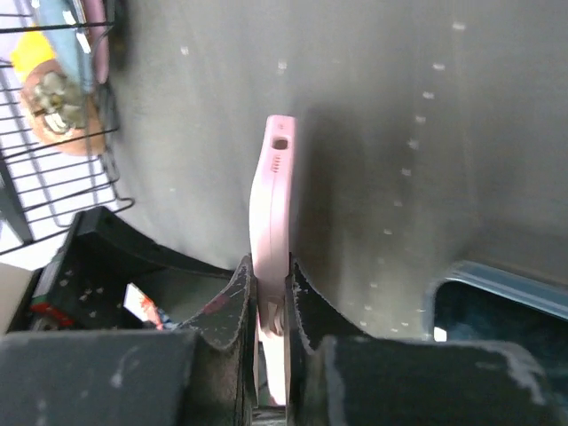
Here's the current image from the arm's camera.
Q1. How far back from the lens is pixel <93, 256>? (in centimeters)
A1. 18.8 cm

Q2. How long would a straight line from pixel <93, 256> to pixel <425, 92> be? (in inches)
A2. 7.0 in

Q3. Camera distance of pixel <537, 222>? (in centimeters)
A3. 9.7 cm

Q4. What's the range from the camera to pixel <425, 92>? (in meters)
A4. 0.112 m

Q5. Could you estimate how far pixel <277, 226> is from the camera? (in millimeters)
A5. 108 mm

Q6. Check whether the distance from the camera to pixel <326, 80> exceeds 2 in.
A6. yes

